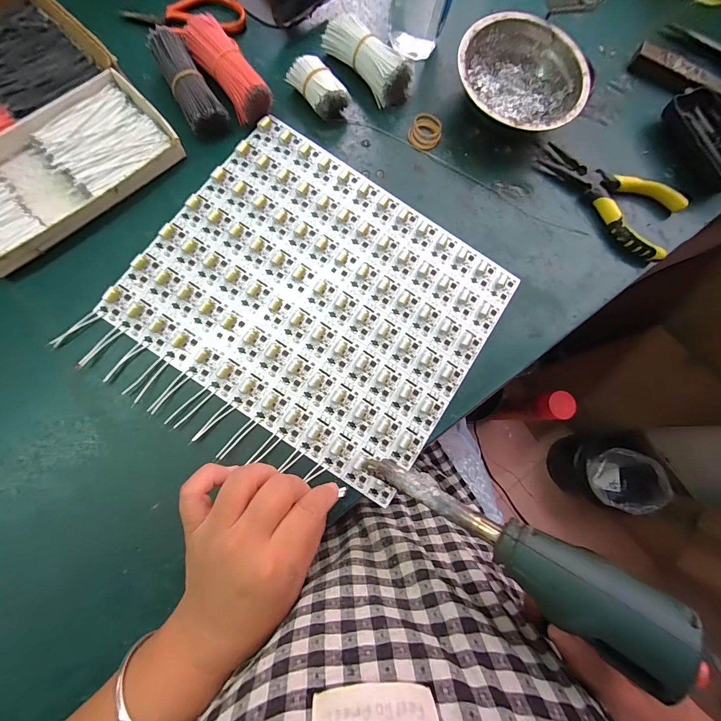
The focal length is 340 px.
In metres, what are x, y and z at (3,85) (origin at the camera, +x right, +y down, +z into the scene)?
(-0.301, -0.231, 0.290)

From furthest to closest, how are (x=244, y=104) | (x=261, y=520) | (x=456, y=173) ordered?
(x=456, y=173)
(x=244, y=104)
(x=261, y=520)

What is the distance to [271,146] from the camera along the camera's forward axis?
32.3cm

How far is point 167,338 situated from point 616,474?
3.453ft

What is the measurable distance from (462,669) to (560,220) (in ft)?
1.237

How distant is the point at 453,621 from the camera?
202 millimetres

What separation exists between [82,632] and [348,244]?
36.4cm

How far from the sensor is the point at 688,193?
1.164 ft

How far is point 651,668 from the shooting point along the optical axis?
15.2 centimetres

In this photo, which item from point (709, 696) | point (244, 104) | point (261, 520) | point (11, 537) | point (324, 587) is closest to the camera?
point (261, 520)

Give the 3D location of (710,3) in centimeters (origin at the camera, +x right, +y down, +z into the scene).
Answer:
(40.5, -41.3, 39.8)

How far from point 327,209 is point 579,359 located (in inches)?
33.60

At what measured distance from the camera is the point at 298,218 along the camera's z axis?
31.4cm

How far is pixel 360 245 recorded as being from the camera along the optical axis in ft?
1.041

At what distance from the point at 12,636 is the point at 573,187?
1.990 feet

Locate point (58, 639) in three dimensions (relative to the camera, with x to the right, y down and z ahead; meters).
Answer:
(-0.217, 0.200, 0.247)

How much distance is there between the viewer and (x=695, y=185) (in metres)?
0.355

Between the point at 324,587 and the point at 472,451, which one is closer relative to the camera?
the point at 324,587

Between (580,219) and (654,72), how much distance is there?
19.5cm

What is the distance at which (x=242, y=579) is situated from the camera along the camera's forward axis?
19.2 centimetres

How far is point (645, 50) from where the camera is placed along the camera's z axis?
0.367 meters

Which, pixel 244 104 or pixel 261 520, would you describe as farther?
pixel 244 104

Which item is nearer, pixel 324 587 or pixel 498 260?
pixel 324 587
